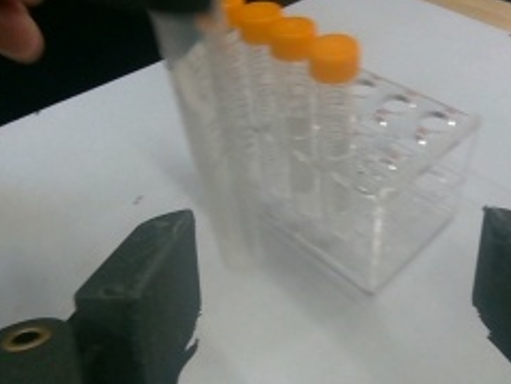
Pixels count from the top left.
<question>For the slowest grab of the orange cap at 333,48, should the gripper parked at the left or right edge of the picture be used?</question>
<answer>left</answer>
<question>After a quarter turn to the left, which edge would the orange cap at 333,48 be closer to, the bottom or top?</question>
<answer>top</answer>
